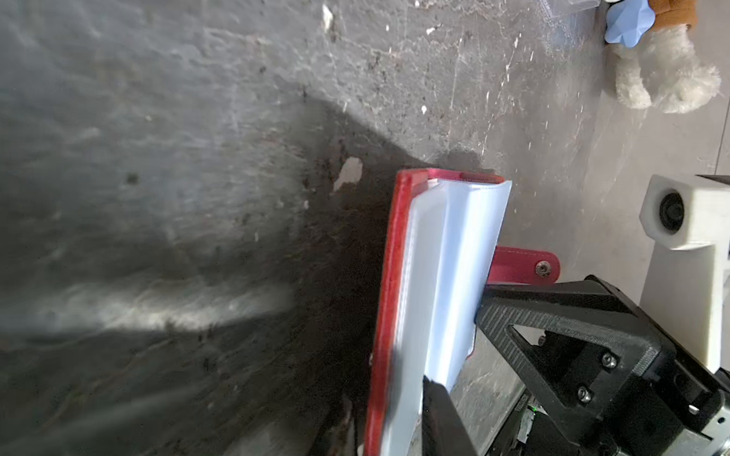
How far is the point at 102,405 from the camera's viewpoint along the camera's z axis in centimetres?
6.9

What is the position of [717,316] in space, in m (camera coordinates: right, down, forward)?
(0.162, 0.038, 0.158)

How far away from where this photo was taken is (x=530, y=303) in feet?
0.60

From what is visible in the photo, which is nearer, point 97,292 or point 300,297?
point 97,292

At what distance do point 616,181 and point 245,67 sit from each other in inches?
28.29

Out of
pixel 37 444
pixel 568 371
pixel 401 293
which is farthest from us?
pixel 568 371

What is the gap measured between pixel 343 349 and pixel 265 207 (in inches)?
2.20

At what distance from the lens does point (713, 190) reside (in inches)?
5.86

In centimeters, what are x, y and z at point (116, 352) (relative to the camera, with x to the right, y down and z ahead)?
(-4.3, 2.0, 6.9)

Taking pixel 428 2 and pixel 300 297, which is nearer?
pixel 300 297

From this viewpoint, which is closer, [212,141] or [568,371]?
[212,141]

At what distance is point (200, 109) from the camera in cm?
7.1

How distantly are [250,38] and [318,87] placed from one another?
21mm

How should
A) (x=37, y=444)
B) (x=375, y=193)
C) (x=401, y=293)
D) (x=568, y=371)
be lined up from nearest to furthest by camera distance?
(x=37, y=444) → (x=401, y=293) → (x=375, y=193) → (x=568, y=371)

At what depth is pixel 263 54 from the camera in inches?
3.08

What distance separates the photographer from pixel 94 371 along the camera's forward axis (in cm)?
6.7

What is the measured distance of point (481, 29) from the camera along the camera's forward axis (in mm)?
162

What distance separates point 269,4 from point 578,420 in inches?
8.35

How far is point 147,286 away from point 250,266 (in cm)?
2.1

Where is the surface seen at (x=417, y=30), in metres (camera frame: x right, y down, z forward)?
(0.018, -0.063, 0.121)

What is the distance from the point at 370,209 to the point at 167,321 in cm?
6.4

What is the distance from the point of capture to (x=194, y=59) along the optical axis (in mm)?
68

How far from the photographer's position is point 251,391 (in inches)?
3.73
